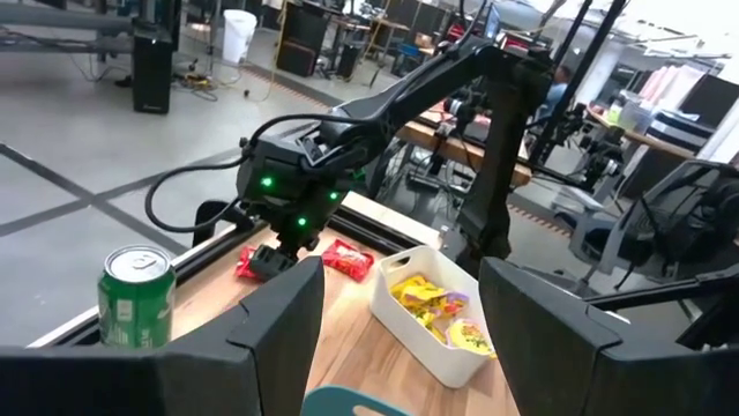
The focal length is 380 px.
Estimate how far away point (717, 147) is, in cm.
307.8
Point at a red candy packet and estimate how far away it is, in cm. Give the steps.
Position in the image: (344, 259)
Endpoints: (327, 249), (368, 270)
Apparent span = sqrt((368 - 327)^2 + (270 - 249)^2) = 46 px
True span ≈ 8.1 cm
Distance = focal length * true span / apparent span = 380 * 8.1 / 46 = 66.9 cm
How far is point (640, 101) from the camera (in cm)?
322.8
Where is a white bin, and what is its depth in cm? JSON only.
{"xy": [453, 364], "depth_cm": 47.4}
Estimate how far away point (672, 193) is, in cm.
179.0
